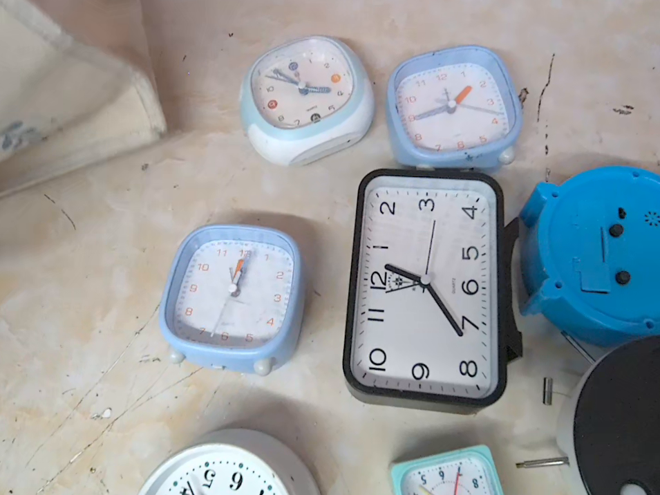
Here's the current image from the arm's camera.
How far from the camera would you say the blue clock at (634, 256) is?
I'd say 300 millimeters.
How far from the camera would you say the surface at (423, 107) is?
I'd say 363 millimeters.
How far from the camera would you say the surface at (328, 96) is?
I'd say 377 millimeters.
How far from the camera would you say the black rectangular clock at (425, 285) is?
I'd say 303 millimeters.
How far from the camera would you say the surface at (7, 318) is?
I'd say 352 millimeters.
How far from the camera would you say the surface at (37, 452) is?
I'd say 312 millimeters.
